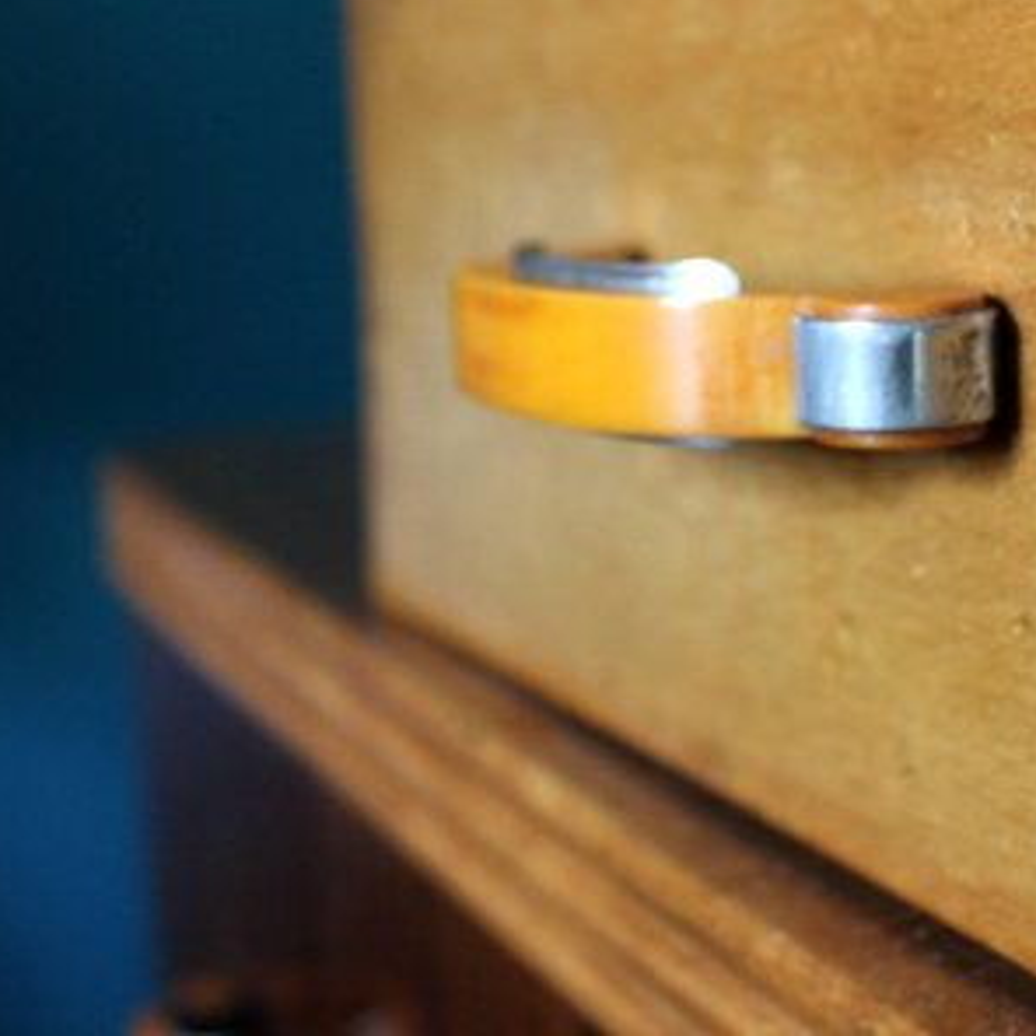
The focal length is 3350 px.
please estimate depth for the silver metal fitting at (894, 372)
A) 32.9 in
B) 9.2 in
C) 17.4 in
C

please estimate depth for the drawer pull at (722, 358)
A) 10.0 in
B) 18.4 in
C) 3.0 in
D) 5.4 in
B

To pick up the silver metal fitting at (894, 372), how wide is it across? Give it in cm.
1.5 cm

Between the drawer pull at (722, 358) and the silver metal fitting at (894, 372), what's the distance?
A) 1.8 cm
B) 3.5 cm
B

